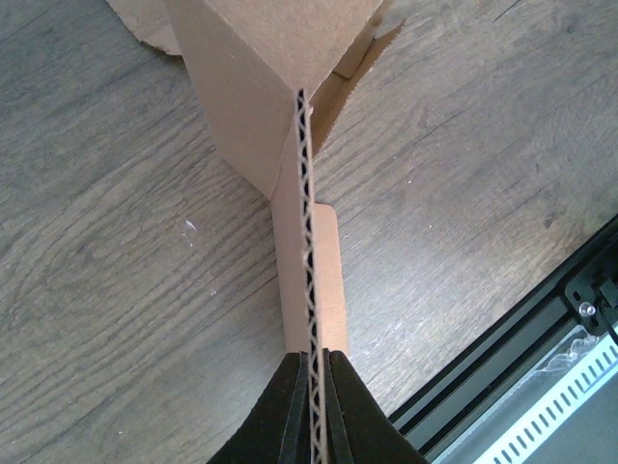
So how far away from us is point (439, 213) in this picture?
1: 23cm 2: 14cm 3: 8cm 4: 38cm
4: 38cm
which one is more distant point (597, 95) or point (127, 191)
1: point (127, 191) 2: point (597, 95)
2: point (597, 95)
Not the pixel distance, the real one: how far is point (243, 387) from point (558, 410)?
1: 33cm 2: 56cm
1: 33cm
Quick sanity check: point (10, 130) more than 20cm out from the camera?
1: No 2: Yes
2: Yes
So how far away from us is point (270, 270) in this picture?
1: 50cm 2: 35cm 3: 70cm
2: 35cm
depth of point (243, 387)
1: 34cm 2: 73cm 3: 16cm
1: 34cm
